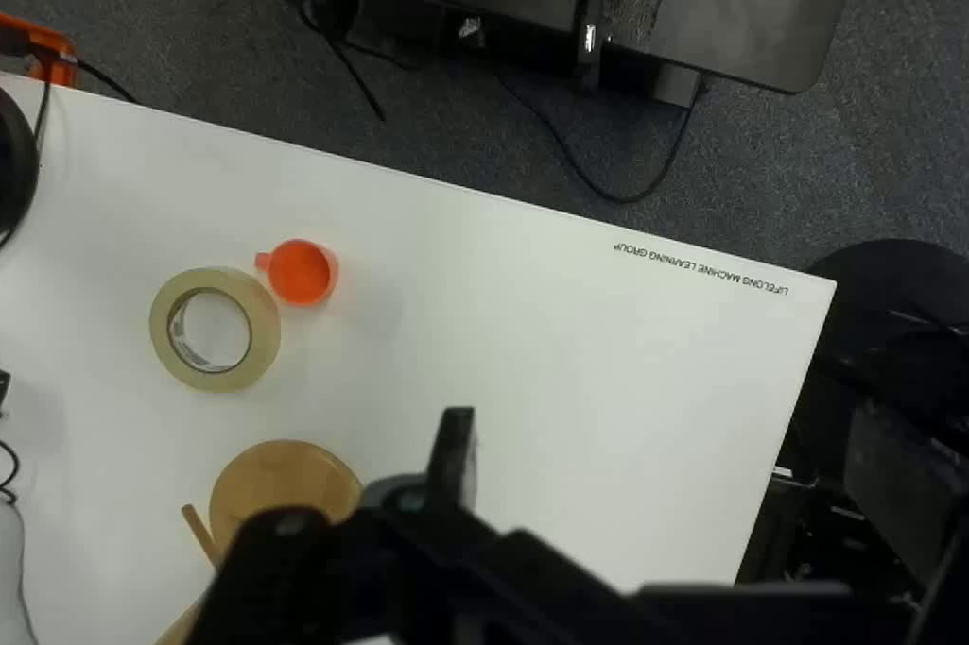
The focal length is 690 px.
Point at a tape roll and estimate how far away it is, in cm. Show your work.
Location: (226, 281)
Endpoints: (149, 329), (280, 329)
Span in pixels = 280 - 149 = 131 px
Physical span ~ 11.9 cm
Distance = focal length * physical span / span in pixels = 690 * 11.9 / 131 = 62.7 cm
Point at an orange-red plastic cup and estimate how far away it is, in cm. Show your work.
Location: (298, 265)
Endpoints: (282, 243), (323, 300)
Span in pixels = sqrt((323 - 282)**2 + (300 - 243)**2) = 70 px
Physical span ~ 6.2 cm
Distance = focal length * physical span / span in pixels = 690 * 6.2 / 70 = 61.1 cm
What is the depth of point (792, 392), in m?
0.627
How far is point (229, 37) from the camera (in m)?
1.363
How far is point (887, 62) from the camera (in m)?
1.260
